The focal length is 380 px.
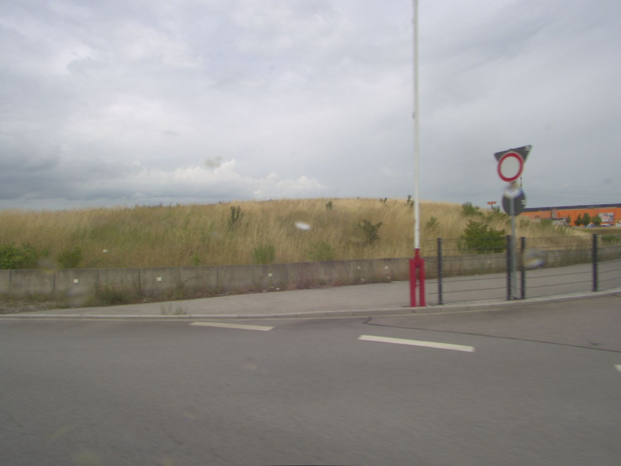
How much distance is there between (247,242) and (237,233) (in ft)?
4.81

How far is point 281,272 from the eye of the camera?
36.3 feet

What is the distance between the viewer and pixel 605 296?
8565mm

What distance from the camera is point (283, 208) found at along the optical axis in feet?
85.1

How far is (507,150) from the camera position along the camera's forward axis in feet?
27.1

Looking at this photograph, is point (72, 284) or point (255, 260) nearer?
point (72, 284)

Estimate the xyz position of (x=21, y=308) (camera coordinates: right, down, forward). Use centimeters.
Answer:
(-626, 158, 812)

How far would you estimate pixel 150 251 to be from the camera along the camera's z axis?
13.1m

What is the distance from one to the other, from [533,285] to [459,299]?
3.58 meters

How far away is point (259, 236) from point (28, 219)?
9.54m

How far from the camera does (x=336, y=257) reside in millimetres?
13627

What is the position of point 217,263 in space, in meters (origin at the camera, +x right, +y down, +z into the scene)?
(-3.04, 0.96, 12.40)

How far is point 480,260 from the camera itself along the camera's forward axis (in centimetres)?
1470

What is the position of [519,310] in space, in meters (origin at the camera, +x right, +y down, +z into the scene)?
(4.02, 1.44, 7.36)

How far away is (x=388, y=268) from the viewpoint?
1265cm

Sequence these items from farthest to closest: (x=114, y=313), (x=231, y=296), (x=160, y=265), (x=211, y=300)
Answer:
(x=160, y=265) > (x=231, y=296) > (x=211, y=300) > (x=114, y=313)

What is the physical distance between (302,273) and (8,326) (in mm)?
6805

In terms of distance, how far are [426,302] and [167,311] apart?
515 centimetres

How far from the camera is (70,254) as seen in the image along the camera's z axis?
1088cm

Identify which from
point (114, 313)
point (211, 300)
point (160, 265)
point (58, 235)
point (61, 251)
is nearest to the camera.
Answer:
point (114, 313)

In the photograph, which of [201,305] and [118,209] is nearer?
[201,305]

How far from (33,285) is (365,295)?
8.36 metres

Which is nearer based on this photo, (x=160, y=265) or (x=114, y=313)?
(x=114, y=313)
